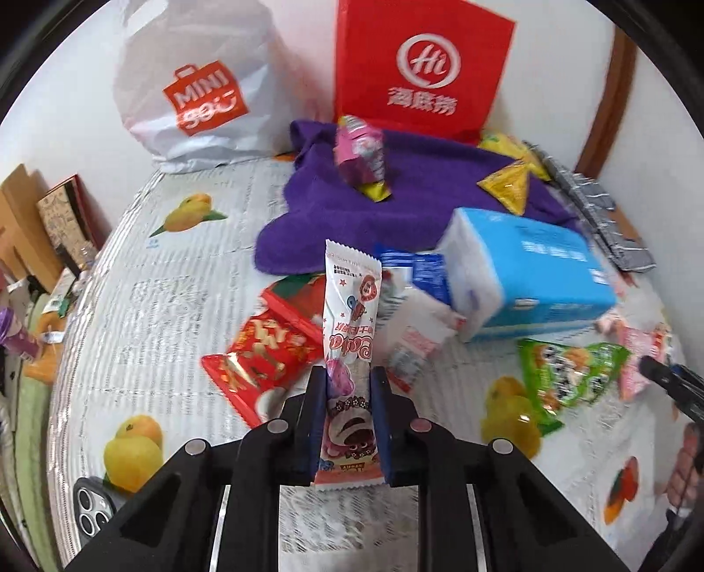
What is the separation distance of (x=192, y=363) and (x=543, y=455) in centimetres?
24.3

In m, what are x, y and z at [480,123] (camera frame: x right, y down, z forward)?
(0.200, -0.273, 0.301)

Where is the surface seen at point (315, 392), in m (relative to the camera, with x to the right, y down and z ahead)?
(-0.012, 0.032, 0.096)

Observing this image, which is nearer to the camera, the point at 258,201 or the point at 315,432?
the point at 315,432

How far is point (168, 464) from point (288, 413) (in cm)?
4.5

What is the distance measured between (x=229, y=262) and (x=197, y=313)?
0.168 feet

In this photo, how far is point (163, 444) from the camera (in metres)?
0.120

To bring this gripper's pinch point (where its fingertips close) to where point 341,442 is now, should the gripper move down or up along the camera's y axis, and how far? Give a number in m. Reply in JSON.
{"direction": "down", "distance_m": 0.026}

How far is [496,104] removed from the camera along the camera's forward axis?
0.371 metres

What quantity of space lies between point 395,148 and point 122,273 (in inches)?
14.22

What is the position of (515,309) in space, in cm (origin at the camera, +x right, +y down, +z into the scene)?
(10.0, 0.2, 13.8)

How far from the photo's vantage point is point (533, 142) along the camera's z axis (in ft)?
1.426

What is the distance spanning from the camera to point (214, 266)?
199 mm

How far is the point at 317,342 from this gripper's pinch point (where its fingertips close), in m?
0.036

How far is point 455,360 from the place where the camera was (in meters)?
0.169

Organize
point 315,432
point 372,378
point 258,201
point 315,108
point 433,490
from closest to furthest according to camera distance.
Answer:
point 433,490 < point 315,432 < point 372,378 < point 258,201 < point 315,108

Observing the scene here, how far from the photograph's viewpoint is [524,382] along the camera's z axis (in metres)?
0.161

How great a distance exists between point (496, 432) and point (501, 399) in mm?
24

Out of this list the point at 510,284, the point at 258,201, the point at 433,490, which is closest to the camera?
the point at 433,490

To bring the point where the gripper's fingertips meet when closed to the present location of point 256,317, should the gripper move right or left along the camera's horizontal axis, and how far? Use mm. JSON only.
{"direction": "left", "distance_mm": 52}

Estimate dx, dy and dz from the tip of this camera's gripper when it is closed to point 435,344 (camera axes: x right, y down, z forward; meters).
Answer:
(0.052, -0.012, 0.021)

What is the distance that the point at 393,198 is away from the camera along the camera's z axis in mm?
262

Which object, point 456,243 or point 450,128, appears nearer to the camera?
point 456,243

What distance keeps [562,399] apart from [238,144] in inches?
16.32

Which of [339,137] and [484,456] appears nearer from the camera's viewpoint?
[484,456]

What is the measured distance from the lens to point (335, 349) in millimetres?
103

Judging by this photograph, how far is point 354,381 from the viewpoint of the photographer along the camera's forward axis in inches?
4.05
